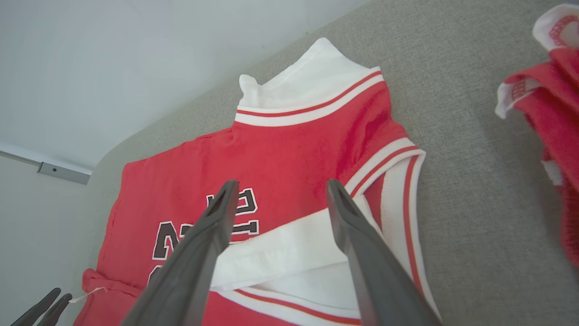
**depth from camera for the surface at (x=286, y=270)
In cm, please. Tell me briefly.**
The distance from the camera to the surface at (x=286, y=270) is 15.4 centimeters.

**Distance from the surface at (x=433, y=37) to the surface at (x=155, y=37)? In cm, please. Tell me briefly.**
Measured point to point, the surface at (x=155, y=37) and the surface at (x=433, y=37) are 46.9 centimeters apart.

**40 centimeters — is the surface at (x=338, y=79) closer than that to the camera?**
yes

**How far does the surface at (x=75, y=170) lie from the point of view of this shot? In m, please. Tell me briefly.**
In camera coordinates, the surface at (x=75, y=170) has a depth of 0.786 meters.

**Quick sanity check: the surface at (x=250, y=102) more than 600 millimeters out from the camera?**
no

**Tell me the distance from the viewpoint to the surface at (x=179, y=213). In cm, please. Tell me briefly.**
The surface at (x=179, y=213) lies at roughly 25.4 centimeters from the camera.

